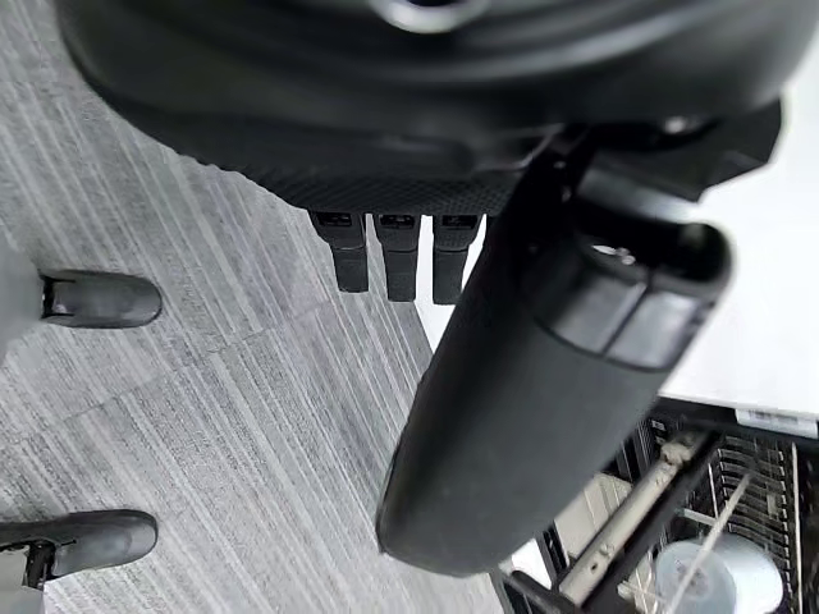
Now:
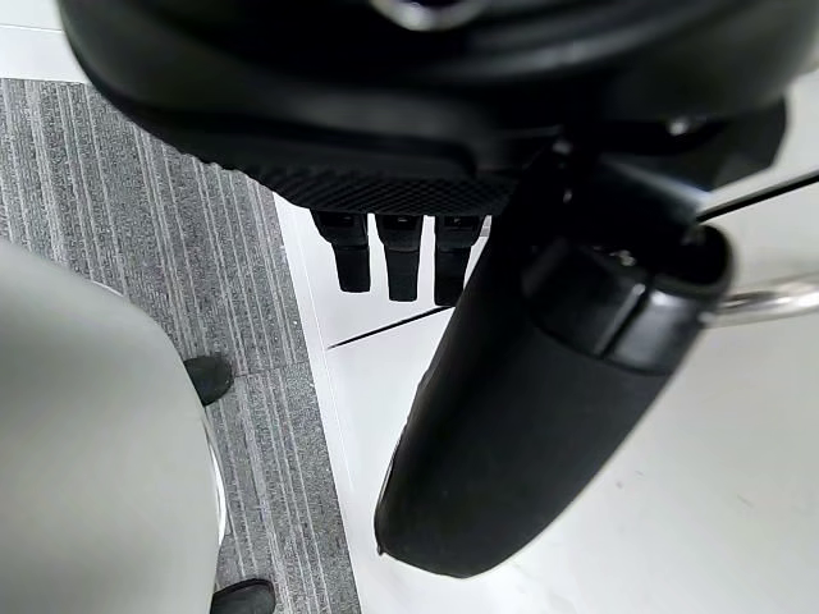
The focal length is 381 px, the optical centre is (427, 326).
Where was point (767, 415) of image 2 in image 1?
out of view
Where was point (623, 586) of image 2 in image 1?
hidden
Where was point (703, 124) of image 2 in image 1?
on the gripper
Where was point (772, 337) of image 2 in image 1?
out of view
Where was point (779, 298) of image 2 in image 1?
out of view
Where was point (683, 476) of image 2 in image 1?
out of view
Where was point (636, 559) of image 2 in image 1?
hidden
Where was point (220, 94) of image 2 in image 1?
on the gripper
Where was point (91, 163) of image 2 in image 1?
out of view
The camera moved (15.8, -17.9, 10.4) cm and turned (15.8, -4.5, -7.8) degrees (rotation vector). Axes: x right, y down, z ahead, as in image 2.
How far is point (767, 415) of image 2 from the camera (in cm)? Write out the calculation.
Same point in image 1: out of view, so can't triangulate
Estimated depth ≈ 12.0 cm
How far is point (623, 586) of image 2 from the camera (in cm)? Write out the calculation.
Same point in image 1: hidden, so can't triangulate
Estimated depth ≈ 17.9 cm
